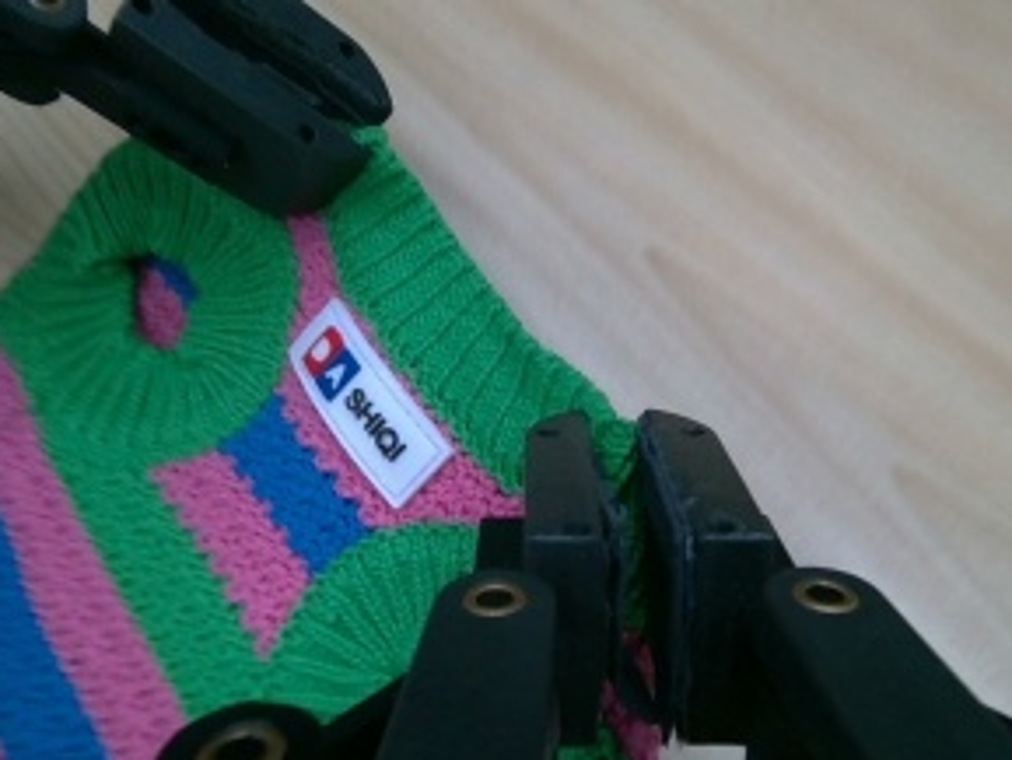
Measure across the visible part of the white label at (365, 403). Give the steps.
Real size: about 1.5 cm
Endpoints: (330, 430), (395, 381)
Size in the image = sqrt((395 - 330)^2 + (430 - 381)^2) = 81 px
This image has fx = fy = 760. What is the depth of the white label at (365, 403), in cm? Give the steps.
Distance = focal length * real size / size in the image = 760 * 1.5 / 81 = 14.1 cm
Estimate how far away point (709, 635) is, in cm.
7.4
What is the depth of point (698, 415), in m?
0.165
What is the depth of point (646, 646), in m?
0.088
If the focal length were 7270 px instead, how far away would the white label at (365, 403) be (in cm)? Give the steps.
Distance = focal length * real size / size in the image = 7270 * 1.5 / 81 = 134.6 cm
